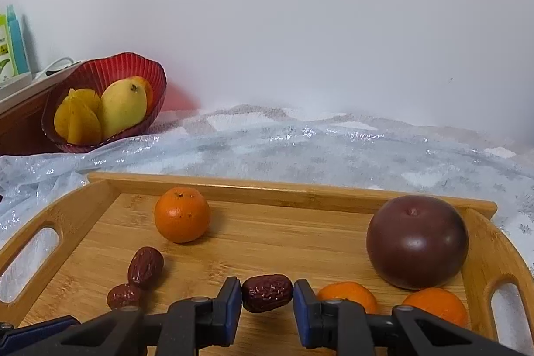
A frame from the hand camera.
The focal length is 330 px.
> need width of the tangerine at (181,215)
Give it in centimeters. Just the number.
4.2
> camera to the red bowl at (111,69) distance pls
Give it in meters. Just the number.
0.510
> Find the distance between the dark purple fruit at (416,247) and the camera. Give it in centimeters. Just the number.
16.8
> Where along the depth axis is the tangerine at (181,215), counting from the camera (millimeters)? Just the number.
222
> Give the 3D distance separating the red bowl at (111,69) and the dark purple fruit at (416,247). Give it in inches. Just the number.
22.5
